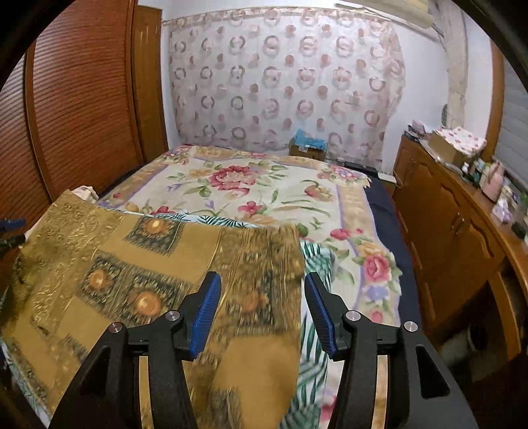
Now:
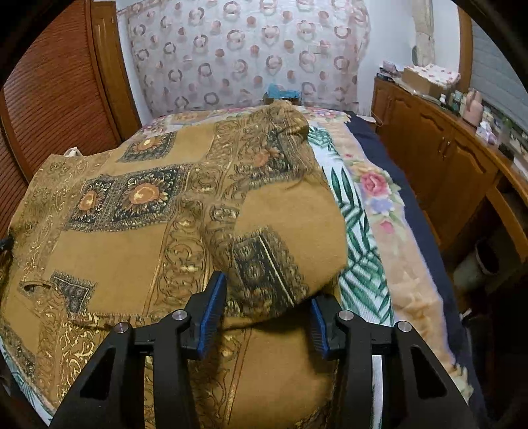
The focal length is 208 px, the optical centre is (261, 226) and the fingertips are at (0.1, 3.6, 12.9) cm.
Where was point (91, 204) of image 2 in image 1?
[101, 284]
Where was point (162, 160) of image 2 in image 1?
[166, 259]
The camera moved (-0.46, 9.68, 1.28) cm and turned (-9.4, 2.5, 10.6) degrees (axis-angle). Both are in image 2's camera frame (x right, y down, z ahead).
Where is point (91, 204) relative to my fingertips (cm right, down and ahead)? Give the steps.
Same point in image 1: (101, 284)
Lens distortion: too large to triangulate
Depth by eye ≈ 17.4 cm
Right of the camera ≈ -19.2 cm
Down from the camera ≈ -2.5 cm
From the fingertips = (right, down, depth) - fingertips = (-19.2, -2.5, 17.4) - (0.1, 3.6, 12.9) = (-19.3, -6.1, 4.5) cm
Is that point where the fingertips would close? no
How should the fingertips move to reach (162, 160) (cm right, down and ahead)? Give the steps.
Same point in image 1: (166, 259)
Lens distortion: too large to triangulate
Depth by eye ≈ 21.1 cm
Right of the camera ≈ -11.5 cm
Down from the camera ≈ -7.6 cm
From the fingertips = (right, down, depth) - fingertips = (-11.5, -7.6, 21.1) - (0.1, 3.6, 12.9) = (-11.6, -11.2, 8.2) cm
Is that point where the fingertips would close? no
